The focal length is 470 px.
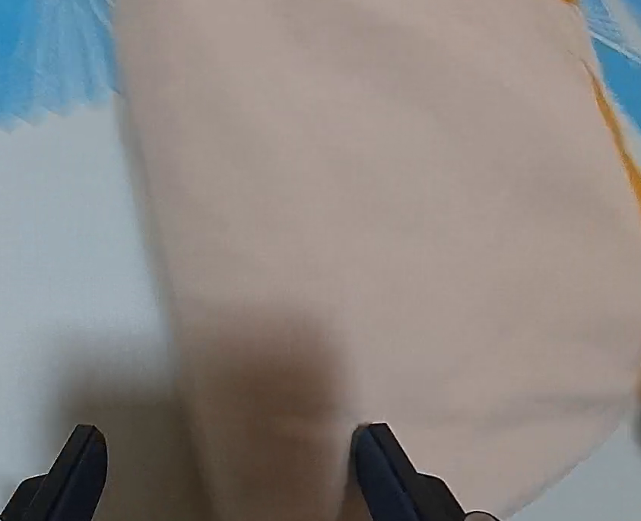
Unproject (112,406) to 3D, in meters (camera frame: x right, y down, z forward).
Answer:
(-0.081, 0.058, 0.166)

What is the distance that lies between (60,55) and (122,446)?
187mm

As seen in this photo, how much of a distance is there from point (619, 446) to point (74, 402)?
340 millimetres

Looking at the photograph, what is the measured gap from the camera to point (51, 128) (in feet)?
0.615

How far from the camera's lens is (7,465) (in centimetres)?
14.4

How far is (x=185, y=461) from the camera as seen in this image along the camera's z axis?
0.554 feet

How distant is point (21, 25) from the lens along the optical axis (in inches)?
7.68

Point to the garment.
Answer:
[368,160]

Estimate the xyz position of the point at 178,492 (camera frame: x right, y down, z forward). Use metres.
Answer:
(-0.055, 0.093, 0.165)

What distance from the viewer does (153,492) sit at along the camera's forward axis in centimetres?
16.2

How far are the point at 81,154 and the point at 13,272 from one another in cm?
6.0

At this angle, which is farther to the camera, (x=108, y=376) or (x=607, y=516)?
(x=607, y=516)

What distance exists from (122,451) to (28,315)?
0.070 metres

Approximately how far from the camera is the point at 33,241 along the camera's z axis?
17.5 cm

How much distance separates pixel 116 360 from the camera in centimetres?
17.1

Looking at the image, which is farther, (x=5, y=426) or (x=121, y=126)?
(x=121, y=126)

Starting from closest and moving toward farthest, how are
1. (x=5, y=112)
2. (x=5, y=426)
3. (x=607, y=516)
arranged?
1. (x=5, y=426)
2. (x=5, y=112)
3. (x=607, y=516)

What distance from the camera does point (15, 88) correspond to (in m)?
0.189
